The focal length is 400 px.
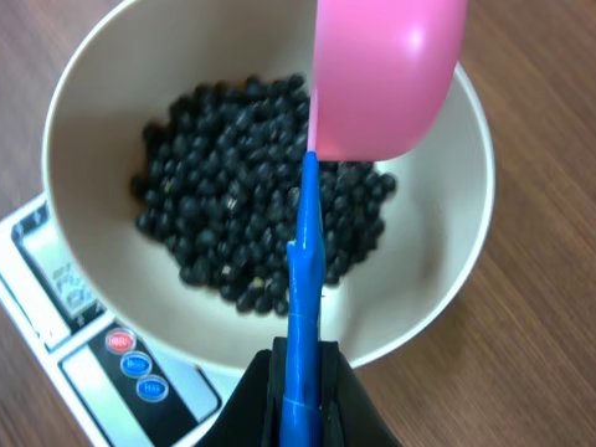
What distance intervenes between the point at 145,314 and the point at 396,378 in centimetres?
15.5

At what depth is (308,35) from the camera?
0.198 meters

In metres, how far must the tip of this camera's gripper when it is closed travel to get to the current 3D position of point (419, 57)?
0.085

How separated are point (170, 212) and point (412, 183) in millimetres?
119

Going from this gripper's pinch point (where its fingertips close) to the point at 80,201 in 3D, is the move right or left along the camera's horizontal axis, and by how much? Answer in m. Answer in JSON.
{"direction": "left", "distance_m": 0.082}

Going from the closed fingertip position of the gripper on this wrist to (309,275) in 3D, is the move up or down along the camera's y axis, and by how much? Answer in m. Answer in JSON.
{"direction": "up", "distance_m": 0.023}

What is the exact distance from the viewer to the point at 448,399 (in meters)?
0.235

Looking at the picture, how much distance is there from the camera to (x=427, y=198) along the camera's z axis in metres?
0.190

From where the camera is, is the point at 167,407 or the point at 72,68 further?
the point at 167,407

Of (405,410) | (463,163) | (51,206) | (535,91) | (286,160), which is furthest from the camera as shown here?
(535,91)

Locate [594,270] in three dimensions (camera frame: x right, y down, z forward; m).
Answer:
(0.199, 0.031, 0.266)

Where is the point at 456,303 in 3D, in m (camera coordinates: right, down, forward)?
(0.099, 0.050, 0.249)

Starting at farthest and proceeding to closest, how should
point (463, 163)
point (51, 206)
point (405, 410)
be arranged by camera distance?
point (405, 410)
point (463, 163)
point (51, 206)

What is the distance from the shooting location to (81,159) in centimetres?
15.5

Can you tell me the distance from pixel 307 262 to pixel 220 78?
0.500ft

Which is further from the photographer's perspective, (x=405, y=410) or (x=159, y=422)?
(x=405, y=410)

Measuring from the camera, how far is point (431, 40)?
0.104 m

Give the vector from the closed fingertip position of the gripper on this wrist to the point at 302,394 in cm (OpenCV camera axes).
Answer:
(0.0, -0.3, -2.1)

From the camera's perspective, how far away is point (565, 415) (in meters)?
0.240

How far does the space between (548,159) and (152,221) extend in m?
0.268

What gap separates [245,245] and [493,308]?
166 mm

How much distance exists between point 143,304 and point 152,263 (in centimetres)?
3.6

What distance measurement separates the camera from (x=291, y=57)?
0.695 feet

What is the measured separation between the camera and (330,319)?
0.183 m

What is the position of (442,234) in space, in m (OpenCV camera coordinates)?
(0.062, 0.005, 0.172)

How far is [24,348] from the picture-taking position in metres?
0.215

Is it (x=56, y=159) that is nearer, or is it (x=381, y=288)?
(x=56, y=159)
